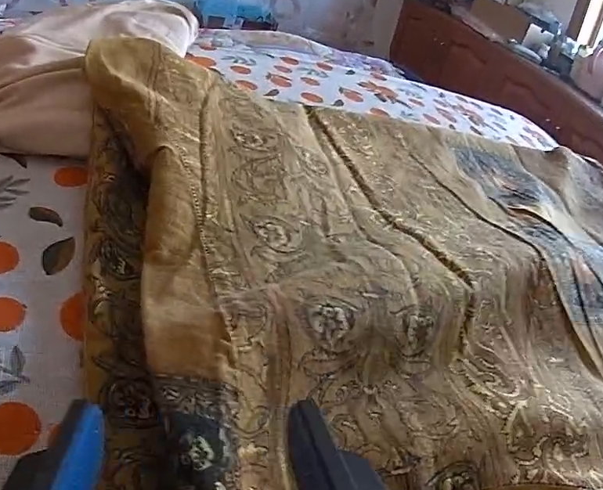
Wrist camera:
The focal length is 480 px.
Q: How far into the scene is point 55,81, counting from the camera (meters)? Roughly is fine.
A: approximately 0.26 meters
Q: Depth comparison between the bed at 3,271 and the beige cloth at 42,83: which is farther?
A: the beige cloth
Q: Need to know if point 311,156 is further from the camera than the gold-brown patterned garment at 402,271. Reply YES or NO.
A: YES
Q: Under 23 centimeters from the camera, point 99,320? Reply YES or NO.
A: YES
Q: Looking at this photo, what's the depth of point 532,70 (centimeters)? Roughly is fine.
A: approximately 159 centimeters
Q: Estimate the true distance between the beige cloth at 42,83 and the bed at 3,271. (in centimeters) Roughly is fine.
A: approximately 14 centimeters
